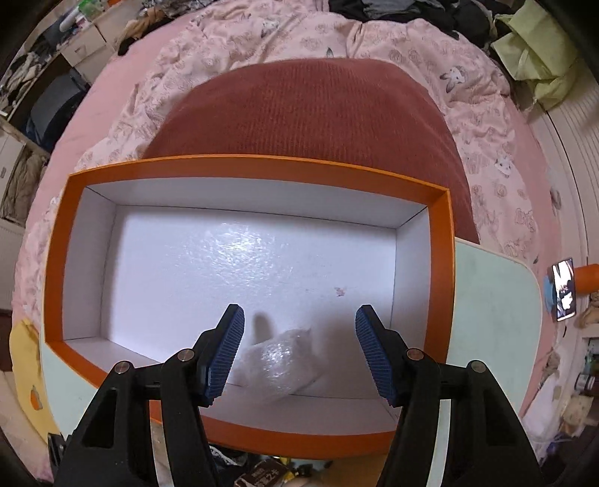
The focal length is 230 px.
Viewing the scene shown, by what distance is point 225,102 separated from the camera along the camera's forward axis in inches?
6.13

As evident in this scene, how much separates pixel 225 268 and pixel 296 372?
82 millimetres

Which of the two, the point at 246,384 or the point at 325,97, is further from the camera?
the point at 325,97

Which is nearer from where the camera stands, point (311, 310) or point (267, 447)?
point (267, 447)

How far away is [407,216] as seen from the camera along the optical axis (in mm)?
125

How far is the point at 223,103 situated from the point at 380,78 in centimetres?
15.6

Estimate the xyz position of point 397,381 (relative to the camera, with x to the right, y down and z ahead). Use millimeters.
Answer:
(33, 44, 63)

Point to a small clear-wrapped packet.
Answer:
[277,365]

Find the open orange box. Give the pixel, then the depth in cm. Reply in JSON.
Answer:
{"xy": [442, 285], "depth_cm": 9.0}

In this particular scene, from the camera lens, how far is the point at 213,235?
15.3 cm

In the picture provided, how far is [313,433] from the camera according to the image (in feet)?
0.279

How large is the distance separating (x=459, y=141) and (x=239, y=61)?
48.8cm

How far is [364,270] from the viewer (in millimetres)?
145

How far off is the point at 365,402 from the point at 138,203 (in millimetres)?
225

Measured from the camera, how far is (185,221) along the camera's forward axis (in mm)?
155

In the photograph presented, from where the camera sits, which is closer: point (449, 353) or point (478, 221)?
point (449, 353)

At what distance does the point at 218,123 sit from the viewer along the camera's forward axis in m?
0.153

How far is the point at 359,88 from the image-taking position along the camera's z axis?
16.0 cm

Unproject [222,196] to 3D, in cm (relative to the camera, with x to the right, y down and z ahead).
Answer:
(-4.5, -3.3, 13.2)
